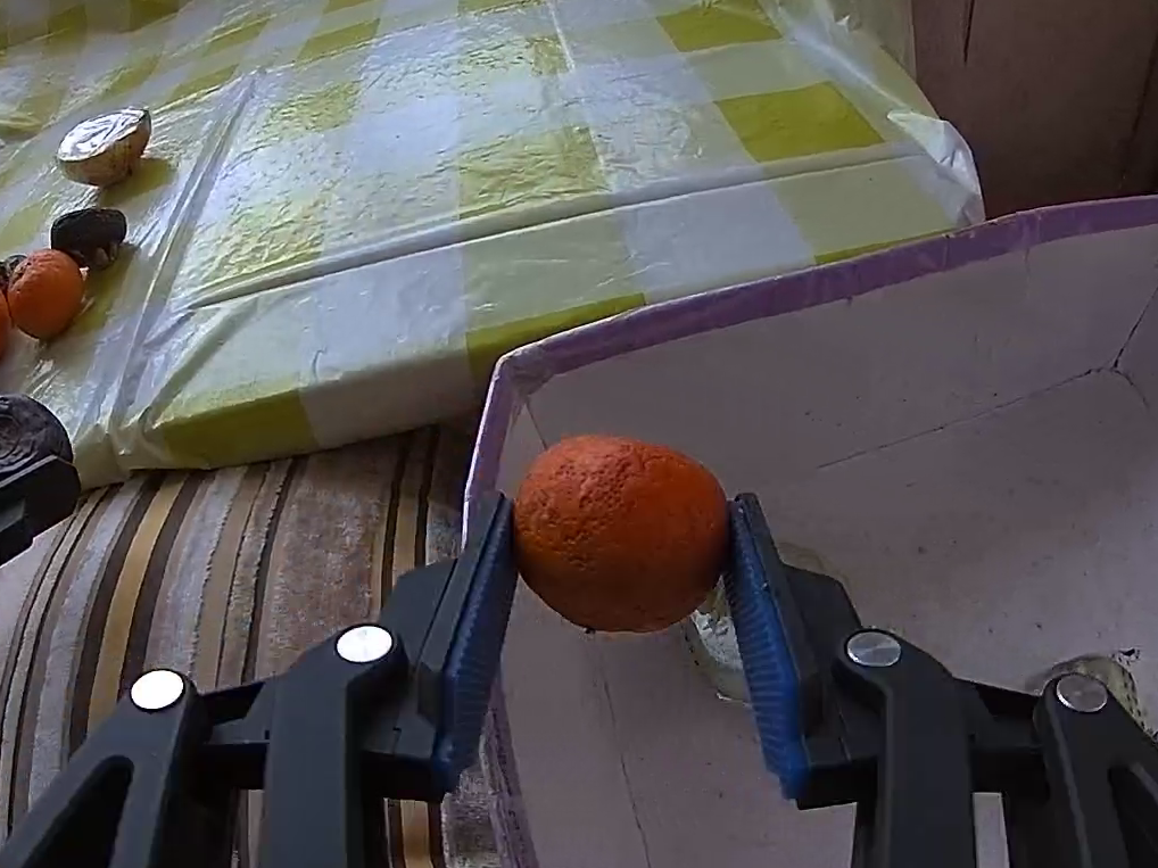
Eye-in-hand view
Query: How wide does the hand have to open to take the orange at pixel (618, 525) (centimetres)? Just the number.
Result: 3.4
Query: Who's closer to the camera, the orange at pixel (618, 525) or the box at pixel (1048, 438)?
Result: orange
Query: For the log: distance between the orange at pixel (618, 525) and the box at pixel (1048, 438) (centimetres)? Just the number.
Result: 26.9
